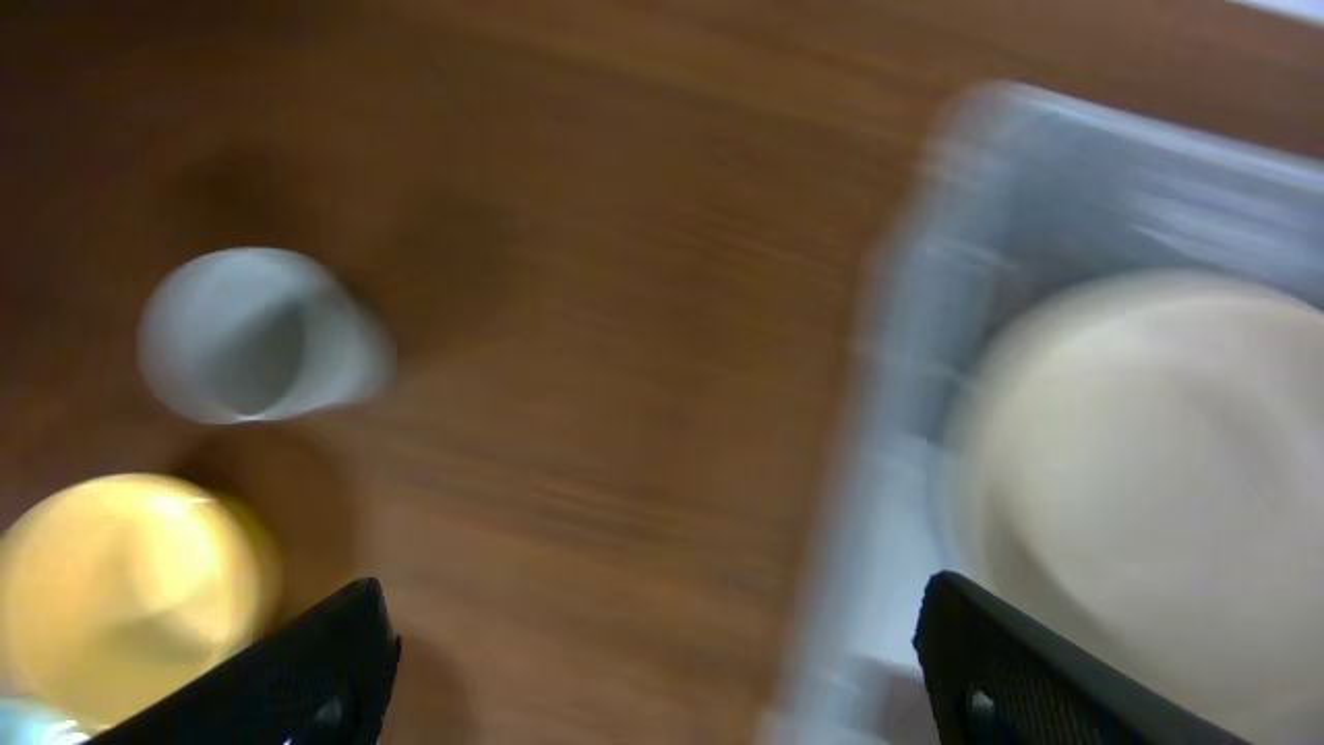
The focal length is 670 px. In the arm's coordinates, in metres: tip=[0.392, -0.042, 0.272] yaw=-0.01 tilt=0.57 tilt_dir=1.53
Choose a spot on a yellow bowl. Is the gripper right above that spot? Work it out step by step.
Yellow bowl: at (135, 565)
Going straight down, the gripper lands at: (650, 492)
Error right in the image ~ -0.285 m
Error up in the image ~ -0.044 m
Image right, in the arm's axes = (cos(yaw), sin(yaw)) = (cos(-0.01), sin(-0.01)) = (1.000, -0.010)
Image up, in the arm's axes = (-sin(yaw), cos(yaw)) = (0.010, 1.000)
Move = error right * image right + error up * image up = -0.285 * (1.000, -0.010) + (-0.044) * (0.010, 1.000) = (-0.285, -0.041) m
New position = tip + move = (0.392, -0.042) + (-0.285, -0.041) = (0.107, -0.083) m
Length of the move = sqrt((-0.285)**2 + (-0.041)**2) = 0.288 m
Lined up (within 0.02 m)? 0.288 >= 0.02, so no
